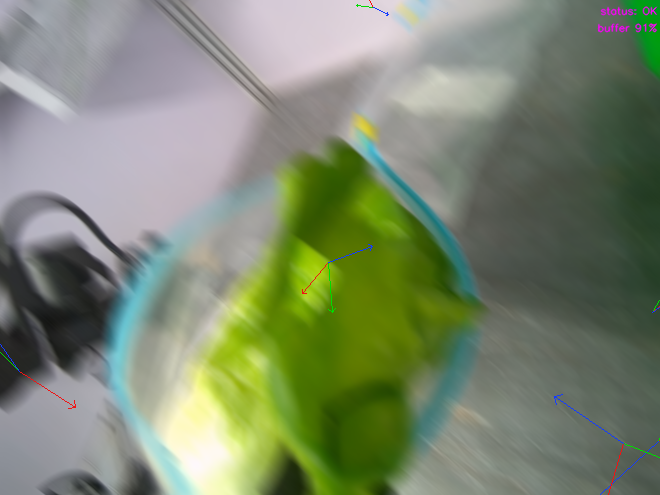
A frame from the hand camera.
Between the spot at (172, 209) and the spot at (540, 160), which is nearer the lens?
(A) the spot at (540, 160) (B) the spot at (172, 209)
(A)
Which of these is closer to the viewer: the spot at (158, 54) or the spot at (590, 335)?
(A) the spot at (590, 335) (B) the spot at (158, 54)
(A)
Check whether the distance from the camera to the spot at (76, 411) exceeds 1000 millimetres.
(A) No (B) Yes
(A)
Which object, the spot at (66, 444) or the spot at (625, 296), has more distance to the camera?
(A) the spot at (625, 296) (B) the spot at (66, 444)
(B)
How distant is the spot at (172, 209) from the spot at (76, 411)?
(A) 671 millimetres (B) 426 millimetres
(B)
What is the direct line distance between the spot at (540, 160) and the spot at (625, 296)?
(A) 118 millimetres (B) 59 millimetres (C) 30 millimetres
(A)
